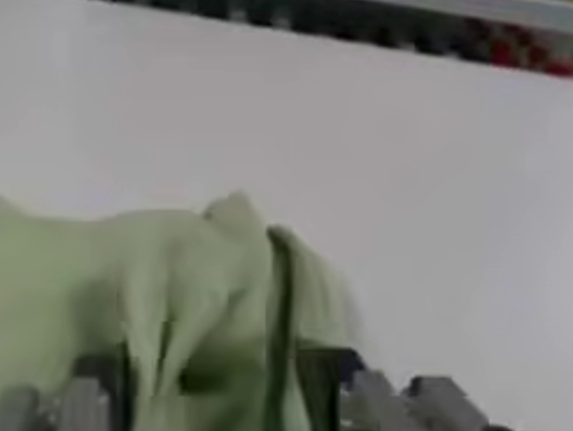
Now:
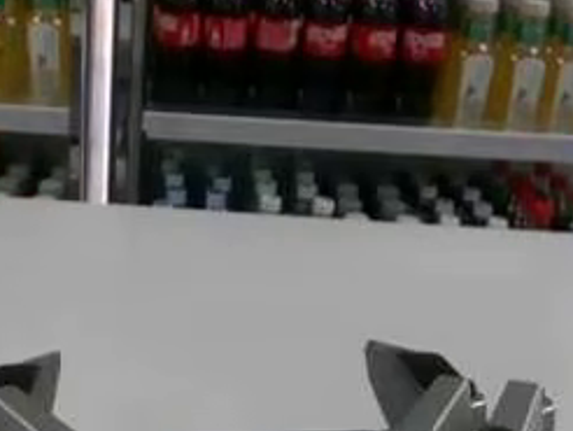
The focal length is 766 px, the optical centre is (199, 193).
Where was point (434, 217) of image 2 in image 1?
hidden
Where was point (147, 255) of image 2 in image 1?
[100, 48]
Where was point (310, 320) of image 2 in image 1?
[266, 125]
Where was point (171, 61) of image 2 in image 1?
out of view
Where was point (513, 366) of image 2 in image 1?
[470, 188]
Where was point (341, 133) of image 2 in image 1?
out of view
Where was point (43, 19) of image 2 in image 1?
out of view
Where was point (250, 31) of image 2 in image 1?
out of view
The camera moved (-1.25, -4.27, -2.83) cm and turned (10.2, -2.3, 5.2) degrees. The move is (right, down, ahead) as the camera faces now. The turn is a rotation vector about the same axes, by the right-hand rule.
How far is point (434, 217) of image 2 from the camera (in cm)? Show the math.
Same point in image 1: hidden, so can't triangulate
Depth by eye ≈ 124.0 cm
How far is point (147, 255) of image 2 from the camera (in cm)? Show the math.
Same point in image 1: (100, 48)
Lens distortion: small
Without the rotation = (100, 48) rotated by (-10.2, 2.3, -5.2) degrees = (126, 194)
Disparity in y = 194 - 255 = -61 px
Pixels from centre = 194 - 193 = 1 px
Depth = (focal length * move down - pixels from centre * move ahead) / disparity = (766 * (-4.27) - 1 * (-2.83)) / (-61) = (-3270.82 - (-2.83)) / (-61) = -3267.99 / (-61) = 53.6 cm
